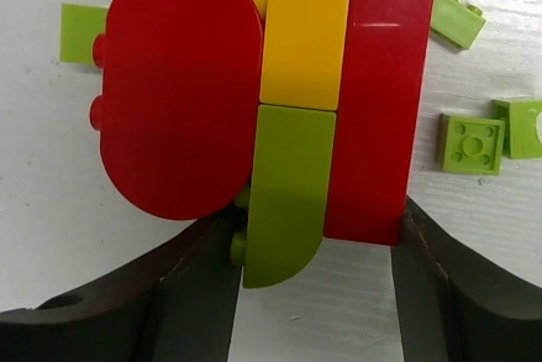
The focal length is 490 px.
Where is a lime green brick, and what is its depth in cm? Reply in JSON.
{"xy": [80, 21], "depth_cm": 13.1}
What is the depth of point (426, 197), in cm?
15.2
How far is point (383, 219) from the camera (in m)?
0.121
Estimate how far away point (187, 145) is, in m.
0.118
